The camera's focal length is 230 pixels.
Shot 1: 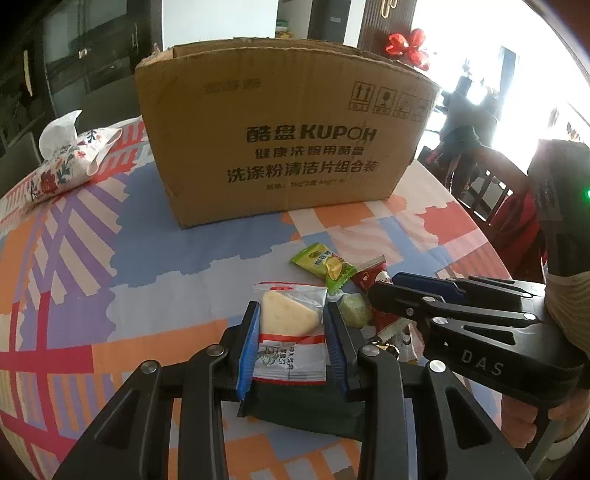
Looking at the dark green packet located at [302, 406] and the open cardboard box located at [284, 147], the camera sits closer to the dark green packet.
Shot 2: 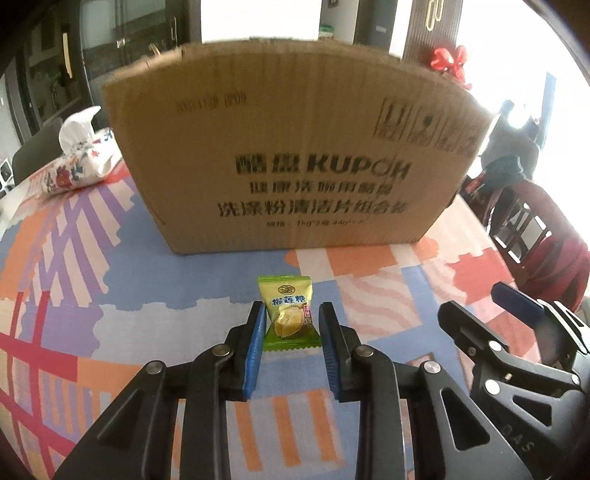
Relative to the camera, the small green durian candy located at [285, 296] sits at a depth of 125 millimeters.
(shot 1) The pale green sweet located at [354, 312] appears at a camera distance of 155 millimeters.
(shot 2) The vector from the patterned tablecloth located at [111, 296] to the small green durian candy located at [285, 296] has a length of 160 millimeters.
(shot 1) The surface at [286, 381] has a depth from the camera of 96 millimeters.
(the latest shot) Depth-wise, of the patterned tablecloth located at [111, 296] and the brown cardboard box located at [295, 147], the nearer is the brown cardboard box.
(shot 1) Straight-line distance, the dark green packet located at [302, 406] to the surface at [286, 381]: 39 millimeters.
